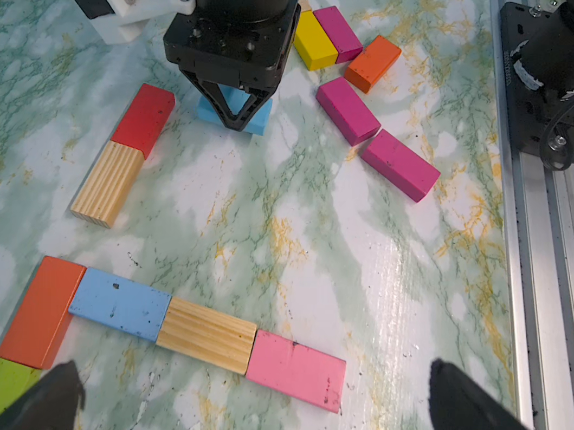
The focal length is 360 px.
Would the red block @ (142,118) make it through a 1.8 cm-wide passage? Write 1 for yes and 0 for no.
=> 0
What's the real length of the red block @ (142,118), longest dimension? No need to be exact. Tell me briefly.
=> Maybe 6 cm.
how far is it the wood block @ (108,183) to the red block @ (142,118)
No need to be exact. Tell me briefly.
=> About 6 cm.
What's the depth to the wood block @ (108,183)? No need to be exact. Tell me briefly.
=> The camera is 27 cm from the wood block @ (108,183).
